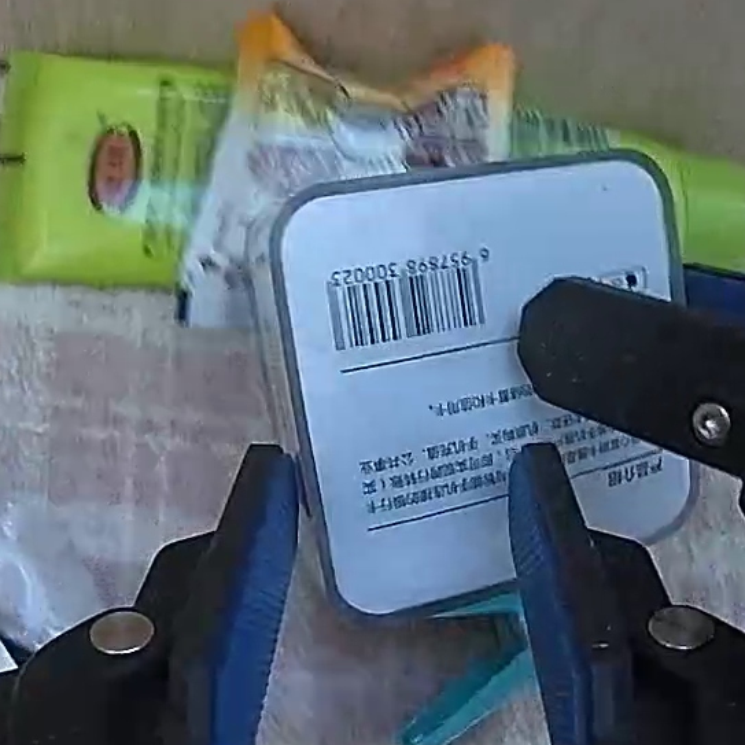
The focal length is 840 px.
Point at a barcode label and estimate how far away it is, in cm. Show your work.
Position in the image: (409, 306)
Edges: (329, 313), (482, 290)
Size in the image = √((482 - 329)² + (313 - 290)²) = 155 px
Real size ≈ 2.0 cm
Depth = focal length × real size / size in the image = 840 × 2.0 / 155 = 10.8 cm
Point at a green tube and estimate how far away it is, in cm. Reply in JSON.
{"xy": [95, 170], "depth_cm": 13.0}
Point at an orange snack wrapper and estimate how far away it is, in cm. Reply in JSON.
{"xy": [367, 114], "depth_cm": 13.3}
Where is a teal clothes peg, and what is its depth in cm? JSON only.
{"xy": [471, 699], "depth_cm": 11.5}
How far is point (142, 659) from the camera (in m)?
0.073
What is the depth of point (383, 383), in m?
0.106
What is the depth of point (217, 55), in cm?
14.8
